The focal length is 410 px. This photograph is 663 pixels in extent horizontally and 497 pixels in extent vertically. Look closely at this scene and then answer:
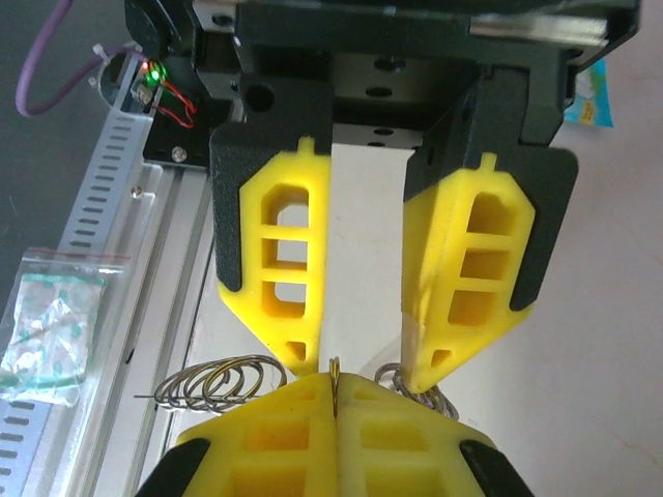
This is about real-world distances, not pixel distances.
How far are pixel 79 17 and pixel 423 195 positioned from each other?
48.8 centimetres

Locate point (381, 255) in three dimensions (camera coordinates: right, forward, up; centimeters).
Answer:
(4.5, 35.5, -0.6)

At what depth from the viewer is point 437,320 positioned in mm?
102

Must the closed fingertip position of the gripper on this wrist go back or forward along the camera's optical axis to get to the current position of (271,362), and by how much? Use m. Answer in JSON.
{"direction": "forward", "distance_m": 0.218}

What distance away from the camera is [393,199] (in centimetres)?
37.4

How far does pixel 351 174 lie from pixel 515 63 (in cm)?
29.6

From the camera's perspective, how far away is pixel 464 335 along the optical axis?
10.3 cm

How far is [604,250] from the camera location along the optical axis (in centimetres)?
36.4

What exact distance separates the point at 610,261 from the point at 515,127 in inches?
13.62

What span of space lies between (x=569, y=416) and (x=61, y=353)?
0.395 m

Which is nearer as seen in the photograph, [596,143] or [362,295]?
[362,295]

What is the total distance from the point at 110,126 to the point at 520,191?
405 mm

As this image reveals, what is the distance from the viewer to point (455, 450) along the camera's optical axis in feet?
0.199

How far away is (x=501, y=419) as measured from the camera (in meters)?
0.312

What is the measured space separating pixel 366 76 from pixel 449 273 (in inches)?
1.97

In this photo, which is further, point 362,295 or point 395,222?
point 395,222

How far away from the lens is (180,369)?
0.317m

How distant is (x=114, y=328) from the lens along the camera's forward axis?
324 mm

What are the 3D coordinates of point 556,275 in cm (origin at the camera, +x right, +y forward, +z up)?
(19.9, 35.4, -2.4)

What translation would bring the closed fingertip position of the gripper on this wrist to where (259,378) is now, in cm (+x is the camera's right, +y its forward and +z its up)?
(-5.5, 22.0, -6.7)

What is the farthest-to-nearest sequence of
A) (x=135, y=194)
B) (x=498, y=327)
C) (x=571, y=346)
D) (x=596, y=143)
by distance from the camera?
(x=596, y=143)
(x=135, y=194)
(x=571, y=346)
(x=498, y=327)

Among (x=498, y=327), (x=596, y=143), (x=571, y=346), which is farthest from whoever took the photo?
(x=596, y=143)

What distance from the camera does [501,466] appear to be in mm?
57

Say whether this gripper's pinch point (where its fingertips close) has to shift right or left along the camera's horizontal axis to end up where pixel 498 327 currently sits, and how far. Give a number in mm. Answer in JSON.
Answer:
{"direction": "right", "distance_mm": 42}

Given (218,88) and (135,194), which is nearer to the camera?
(218,88)

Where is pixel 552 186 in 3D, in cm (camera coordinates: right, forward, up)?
(5.1, 9.2, 1.4)

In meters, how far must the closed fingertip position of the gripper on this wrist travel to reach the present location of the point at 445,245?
0.043
